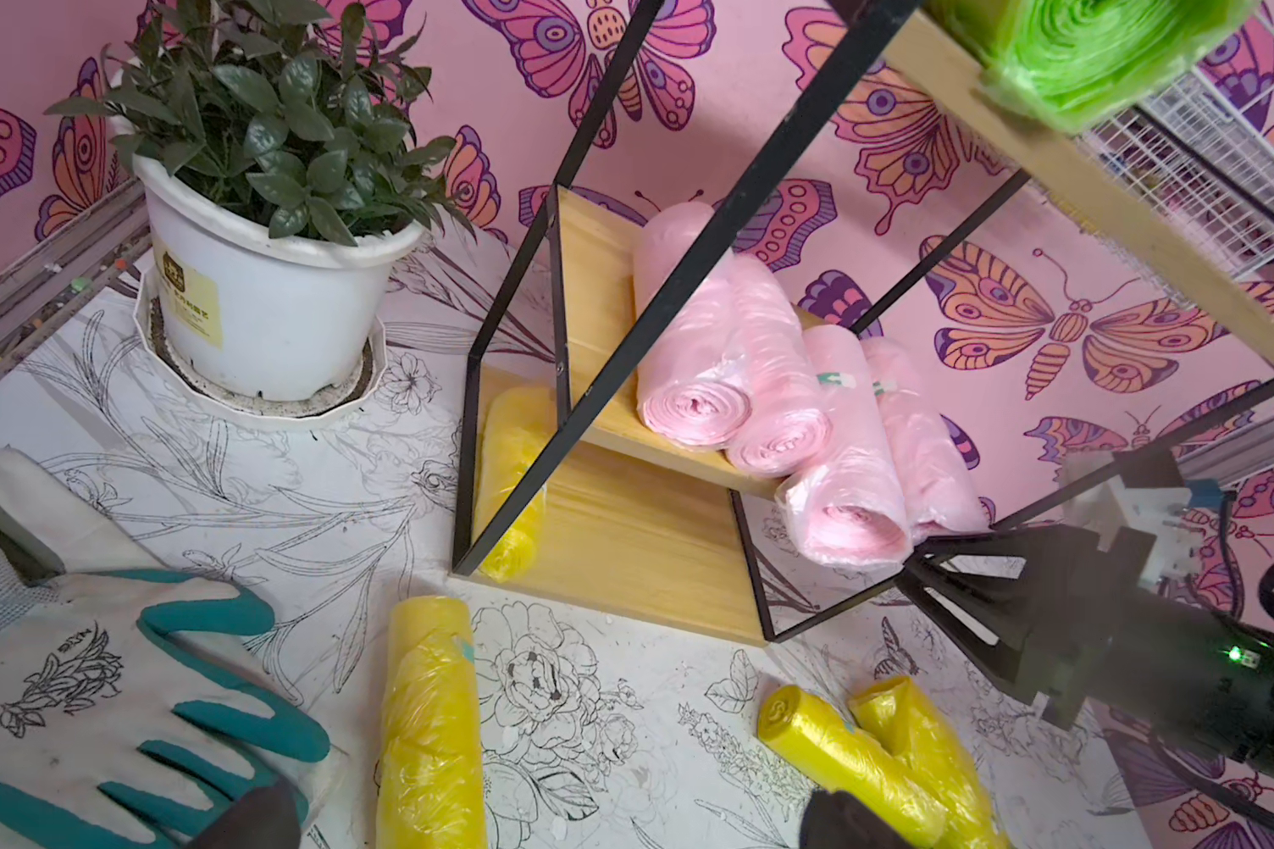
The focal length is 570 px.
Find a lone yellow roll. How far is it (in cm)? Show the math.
Position in the image: (433, 748)
Edge pixels: (382, 747), (482, 747)
Size in the image = 482 - 382 = 100 px
Real size ≈ 5.1 cm
Depth = focal length × real size / size in the image = 570 × 5.1 / 100 = 29.1 cm
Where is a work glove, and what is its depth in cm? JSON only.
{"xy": [58, 687], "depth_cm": 25.2}
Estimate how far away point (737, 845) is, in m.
0.40
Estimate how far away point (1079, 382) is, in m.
0.70
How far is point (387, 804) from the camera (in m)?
0.28
